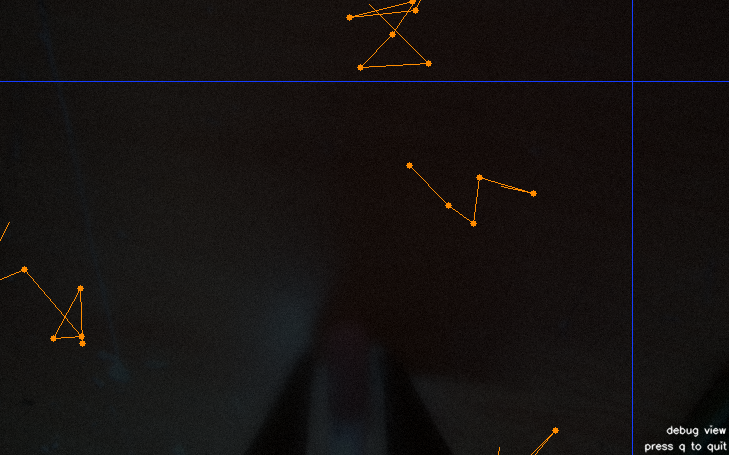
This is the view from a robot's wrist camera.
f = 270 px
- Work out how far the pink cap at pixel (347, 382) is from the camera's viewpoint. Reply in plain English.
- Along the camera's viewing axis, the pink cap at pixel (347, 382) is 90 millimeters out.
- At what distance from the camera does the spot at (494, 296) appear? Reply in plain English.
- Along the camera's viewing axis, the spot at (494, 296) is 89 millimeters out.
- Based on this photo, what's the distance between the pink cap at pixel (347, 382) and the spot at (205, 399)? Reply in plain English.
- Between the pink cap at pixel (347, 382) and the spot at (205, 399), the distance is 69 millimeters.
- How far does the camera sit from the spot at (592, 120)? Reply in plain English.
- The camera is separated from the spot at (592, 120) by 74 millimeters.
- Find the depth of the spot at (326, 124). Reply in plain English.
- The estimated depth of the spot at (326, 124) from the camera is 80 millimeters.
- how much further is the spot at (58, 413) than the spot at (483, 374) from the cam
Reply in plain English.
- The spot at (58, 413) sits deeper in the scene than the spot at (483, 374), by 29 millimeters.
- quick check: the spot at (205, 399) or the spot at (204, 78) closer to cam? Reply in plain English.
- Between the spot at (205, 399) and the spot at (204, 78), the lens is nearest to the spot at (204, 78).
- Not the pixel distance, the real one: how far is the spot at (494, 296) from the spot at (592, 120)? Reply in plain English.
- The segment joining the spot at (494, 296) and the spot at (592, 120) has a length of 52 millimeters.
